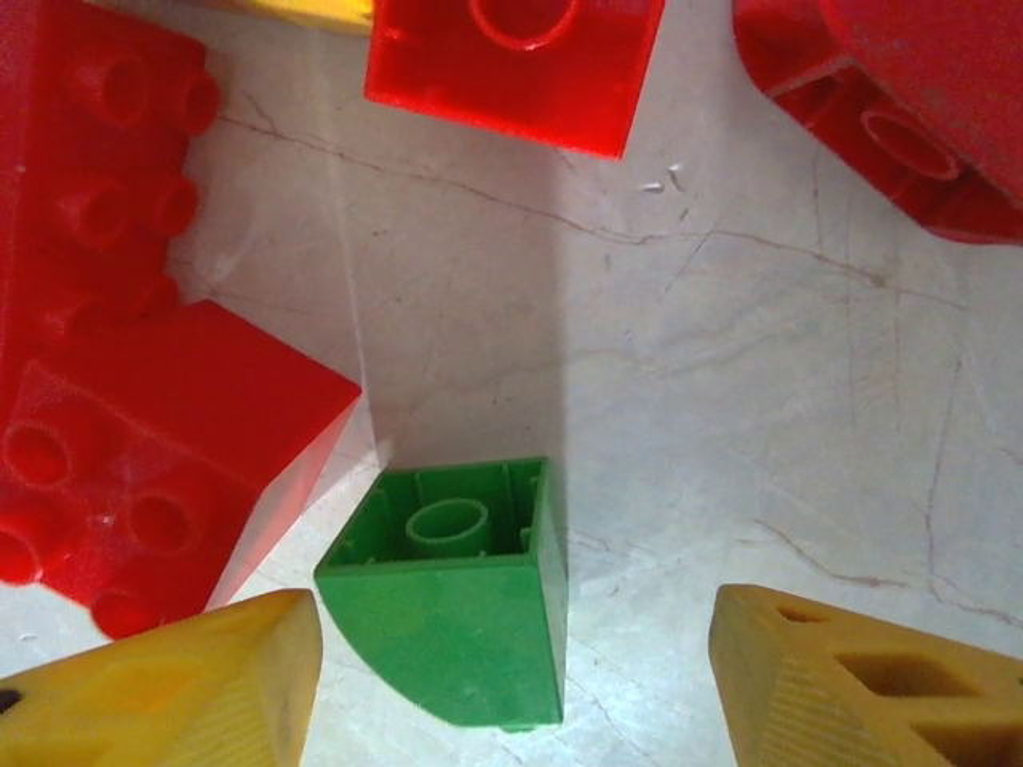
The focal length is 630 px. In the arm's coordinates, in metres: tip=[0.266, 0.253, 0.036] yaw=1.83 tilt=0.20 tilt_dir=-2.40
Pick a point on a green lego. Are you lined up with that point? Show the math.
Green lego: at (454, 598)
Spot straight below the gripper: (514, 622)
Offset right in the image: about -0.007 m
Offset up in the image: about 0.008 m
Image right, in the arm's axes = (cos(yaw), sin(yaw)) = (cos(1.83), sin(1.83)) = (-0.256, 0.967)
Image up, in the arm's axes = (-sin(yaw), cos(yaw)) = (-0.967, -0.256)
Move = offset right * image right + offset up * image up = -0.007 * (-0.256, 0.967) + 0.008 * (-0.967, -0.256) = (-0.006, -0.009) m
Target = tip + move = (0.266, 0.253) + (-0.006, -0.009) = (0.260, 0.244) m
Length of the move = sqrt((-0.006)^2 + (-0.009)^2) = 0.011 m
Lined up (within 0.02 m)? 0.011 < 0.02, so yes
